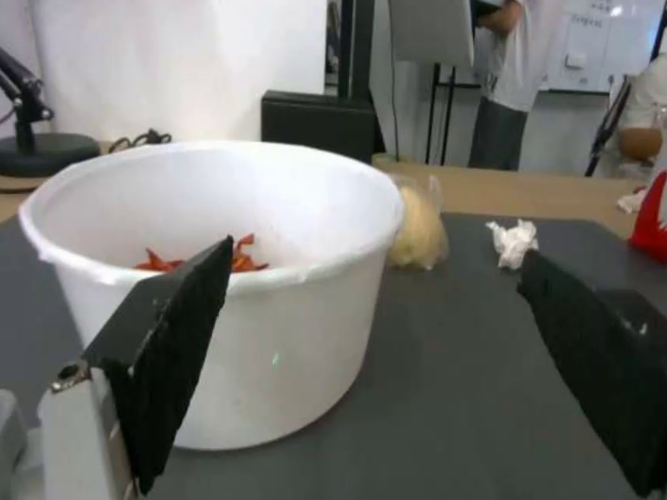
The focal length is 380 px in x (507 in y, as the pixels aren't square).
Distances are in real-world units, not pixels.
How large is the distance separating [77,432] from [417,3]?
6.498 feet

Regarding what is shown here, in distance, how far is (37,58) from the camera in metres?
0.73

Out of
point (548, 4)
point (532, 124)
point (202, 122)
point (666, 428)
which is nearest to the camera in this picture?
point (666, 428)

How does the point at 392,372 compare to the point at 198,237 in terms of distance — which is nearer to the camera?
the point at 392,372

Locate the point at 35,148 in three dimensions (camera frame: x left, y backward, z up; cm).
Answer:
(44.0, -57.1, 11.2)

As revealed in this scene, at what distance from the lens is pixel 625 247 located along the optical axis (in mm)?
487

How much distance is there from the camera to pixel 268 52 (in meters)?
0.74

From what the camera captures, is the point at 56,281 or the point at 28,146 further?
the point at 28,146

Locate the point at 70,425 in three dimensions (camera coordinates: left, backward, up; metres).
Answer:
(0.045, -0.065, -0.023)

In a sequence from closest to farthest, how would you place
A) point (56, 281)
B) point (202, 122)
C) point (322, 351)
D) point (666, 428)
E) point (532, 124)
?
point (666, 428)
point (322, 351)
point (56, 281)
point (202, 122)
point (532, 124)

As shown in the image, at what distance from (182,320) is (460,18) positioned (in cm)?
182.0

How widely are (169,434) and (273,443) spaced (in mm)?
132

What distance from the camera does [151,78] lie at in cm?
75.1

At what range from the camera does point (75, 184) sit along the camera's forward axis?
0.814 ft

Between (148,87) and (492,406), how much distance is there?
762mm

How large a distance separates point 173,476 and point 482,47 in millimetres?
2920

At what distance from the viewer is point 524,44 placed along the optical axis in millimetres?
2018

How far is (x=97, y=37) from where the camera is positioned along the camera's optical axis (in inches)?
28.88

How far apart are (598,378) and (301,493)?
0.492ft

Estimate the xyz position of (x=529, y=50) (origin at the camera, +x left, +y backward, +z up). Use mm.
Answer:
(-1069, -2023, 816)

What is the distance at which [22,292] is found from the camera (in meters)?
0.31

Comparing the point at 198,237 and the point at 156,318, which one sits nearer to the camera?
the point at 156,318

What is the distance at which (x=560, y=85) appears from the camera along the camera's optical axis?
9.488ft
